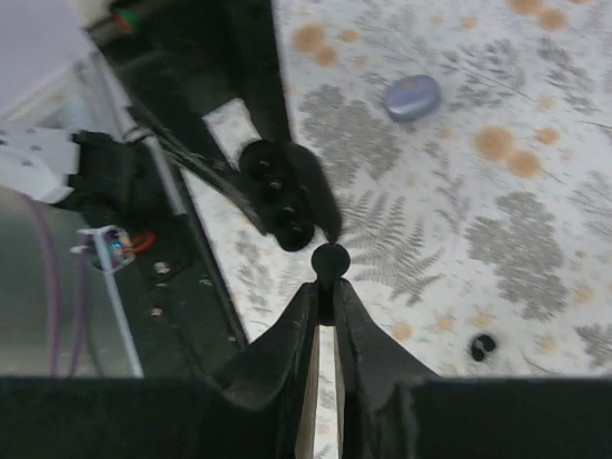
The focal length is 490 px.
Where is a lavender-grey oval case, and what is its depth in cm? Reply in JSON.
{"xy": [412, 96], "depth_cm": 53.3}
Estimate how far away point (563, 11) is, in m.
0.534
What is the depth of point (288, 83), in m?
0.619
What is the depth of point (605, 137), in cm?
48.3
